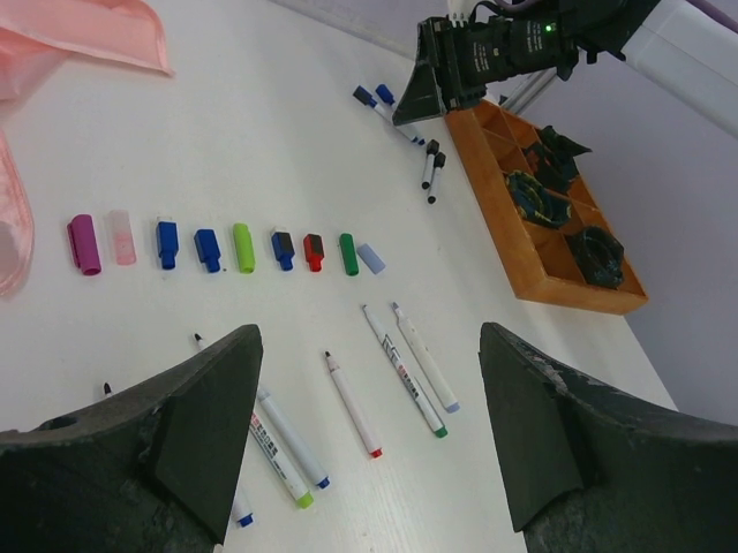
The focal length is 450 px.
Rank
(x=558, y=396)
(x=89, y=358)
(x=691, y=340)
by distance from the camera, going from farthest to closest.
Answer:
(x=691, y=340), (x=89, y=358), (x=558, y=396)

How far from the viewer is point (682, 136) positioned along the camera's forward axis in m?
0.704

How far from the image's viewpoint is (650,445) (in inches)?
2.26

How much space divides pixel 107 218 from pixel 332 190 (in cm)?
21.4

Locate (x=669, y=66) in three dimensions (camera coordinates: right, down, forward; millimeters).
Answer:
(242, -173, 367)

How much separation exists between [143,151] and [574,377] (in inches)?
14.52

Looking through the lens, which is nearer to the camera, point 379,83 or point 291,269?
point 291,269

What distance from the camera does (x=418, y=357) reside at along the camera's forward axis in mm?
408

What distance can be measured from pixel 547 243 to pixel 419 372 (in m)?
0.324

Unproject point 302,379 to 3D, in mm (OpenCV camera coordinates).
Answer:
(-54, 77, 333)

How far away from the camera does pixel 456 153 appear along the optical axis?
0.666 metres

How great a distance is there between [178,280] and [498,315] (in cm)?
34.6

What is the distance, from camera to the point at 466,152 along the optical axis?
2.161 ft

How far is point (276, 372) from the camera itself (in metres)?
0.324

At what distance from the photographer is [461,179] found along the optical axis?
63.8 centimetres

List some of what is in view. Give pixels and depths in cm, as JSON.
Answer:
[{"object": "pen caps", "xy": [242, 247], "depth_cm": 35.4}, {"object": "orange tray", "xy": [577, 298], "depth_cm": 59.6}]

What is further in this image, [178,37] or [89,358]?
[178,37]

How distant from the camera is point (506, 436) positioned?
0.390 ft
